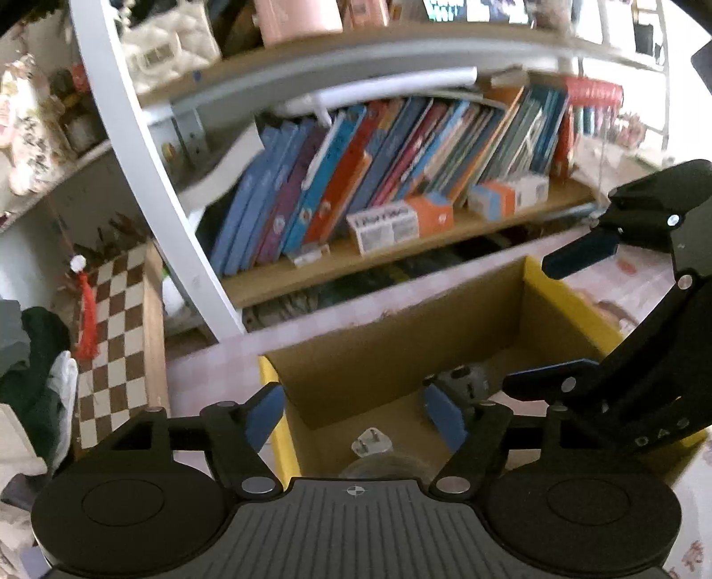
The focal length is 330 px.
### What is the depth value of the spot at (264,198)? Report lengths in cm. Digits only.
41.8

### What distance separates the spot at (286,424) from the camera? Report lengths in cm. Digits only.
20.4

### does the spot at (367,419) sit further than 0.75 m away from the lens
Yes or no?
No.

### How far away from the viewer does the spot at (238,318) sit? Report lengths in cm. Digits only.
42.7

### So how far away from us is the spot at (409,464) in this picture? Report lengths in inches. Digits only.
8.7

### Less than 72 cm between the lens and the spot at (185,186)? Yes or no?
Yes.

